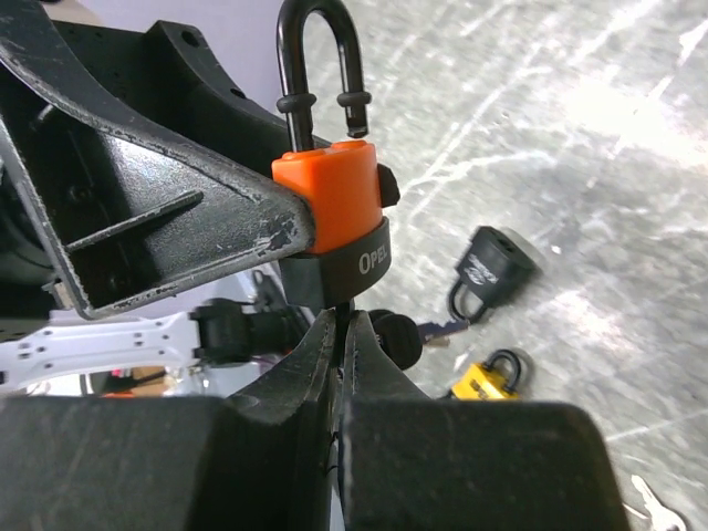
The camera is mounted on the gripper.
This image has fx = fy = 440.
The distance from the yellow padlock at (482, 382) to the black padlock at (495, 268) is 97 millimeters.
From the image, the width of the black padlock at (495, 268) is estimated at 52 millimeters.
